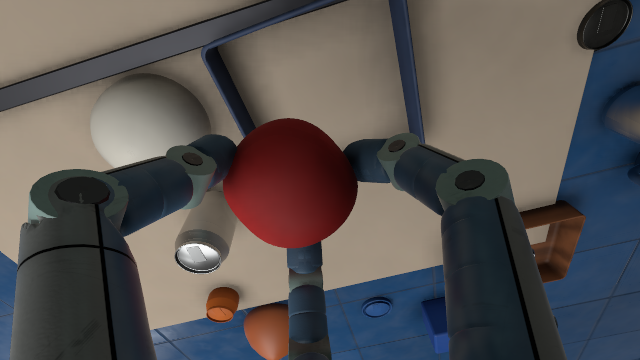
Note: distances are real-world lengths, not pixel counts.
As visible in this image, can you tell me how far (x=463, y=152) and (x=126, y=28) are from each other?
0.40 meters

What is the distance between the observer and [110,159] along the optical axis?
272 mm

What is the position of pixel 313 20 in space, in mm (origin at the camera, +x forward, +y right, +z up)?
(272, -6, 154)

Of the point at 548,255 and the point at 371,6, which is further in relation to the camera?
the point at 548,255

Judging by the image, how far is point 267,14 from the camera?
0.843ft

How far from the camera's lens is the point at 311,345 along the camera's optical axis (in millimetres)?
120

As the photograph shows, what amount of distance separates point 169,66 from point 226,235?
189mm

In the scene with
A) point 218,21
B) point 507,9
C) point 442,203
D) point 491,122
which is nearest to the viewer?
point 442,203

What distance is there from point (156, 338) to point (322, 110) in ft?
1.88

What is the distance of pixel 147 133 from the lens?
0.851 feet

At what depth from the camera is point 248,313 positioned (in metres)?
0.54

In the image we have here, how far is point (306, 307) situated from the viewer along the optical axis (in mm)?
128

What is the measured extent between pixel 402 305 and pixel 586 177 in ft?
1.21

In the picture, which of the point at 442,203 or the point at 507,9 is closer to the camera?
the point at 442,203

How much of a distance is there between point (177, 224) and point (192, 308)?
0.664 feet

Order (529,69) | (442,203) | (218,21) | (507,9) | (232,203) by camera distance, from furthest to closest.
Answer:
(529,69), (507,9), (218,21), (232,203), (442,203)

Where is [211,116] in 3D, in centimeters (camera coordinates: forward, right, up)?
(31.8, -12.2, 7.1)

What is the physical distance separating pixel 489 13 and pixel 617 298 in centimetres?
69.5

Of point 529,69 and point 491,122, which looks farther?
point 491,122

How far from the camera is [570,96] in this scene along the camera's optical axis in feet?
1.09

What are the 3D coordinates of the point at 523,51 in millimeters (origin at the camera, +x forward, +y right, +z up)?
(301, 216, 136)

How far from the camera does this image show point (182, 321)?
0.53m

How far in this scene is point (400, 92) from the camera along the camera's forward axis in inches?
12.46
